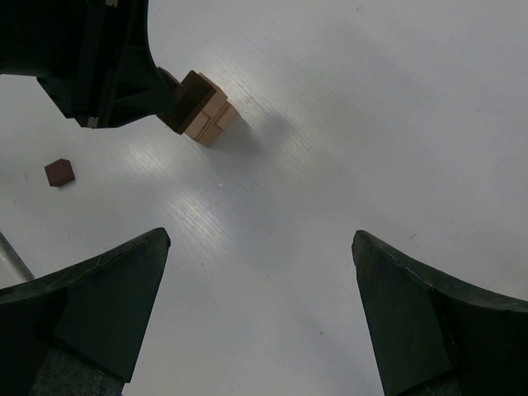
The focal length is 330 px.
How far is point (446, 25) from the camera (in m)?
0.370
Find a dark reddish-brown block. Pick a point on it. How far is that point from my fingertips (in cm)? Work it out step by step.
Where the fingertips would meet: pixel (259, 236), depth ≈ 14.9 cm
Dark reddish-brown block: pixel (59, 172), depth ≈ 43.6 cm
Forward = object depth - fingertip depth = 43.6 - 14.9 = 28.7 cm
Right of the fingertips ≈ -28.1 cm
Down from the fingertips ≈ -5.0 cm
Distance = √(forward² + right² + down²) = √(28.7² + (-28.1)² + (-5.0)²) = 40.5 cm
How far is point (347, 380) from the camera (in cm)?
36.5
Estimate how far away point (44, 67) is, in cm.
18.7
